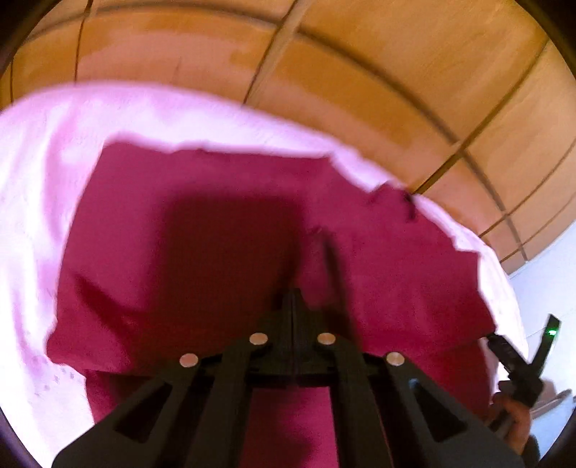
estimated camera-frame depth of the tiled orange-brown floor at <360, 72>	28.5 centimeters
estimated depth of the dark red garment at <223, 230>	14.0 centimeters
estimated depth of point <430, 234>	24.7 centimeters
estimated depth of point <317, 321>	9.1 centimeters
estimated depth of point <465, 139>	34.9 centimeters
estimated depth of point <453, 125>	32.9 centimeters
